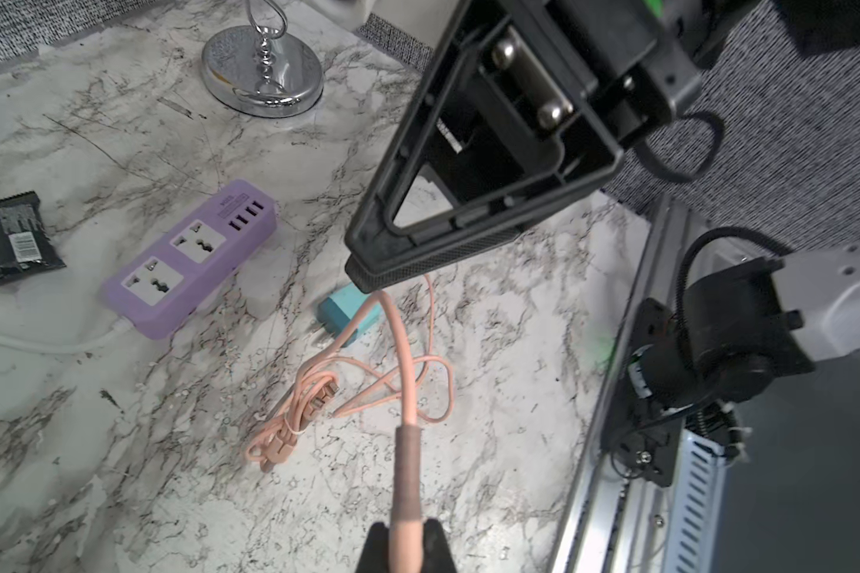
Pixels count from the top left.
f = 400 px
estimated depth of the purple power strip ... 33.3 centimetres.
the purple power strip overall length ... 15.7 centimetres.
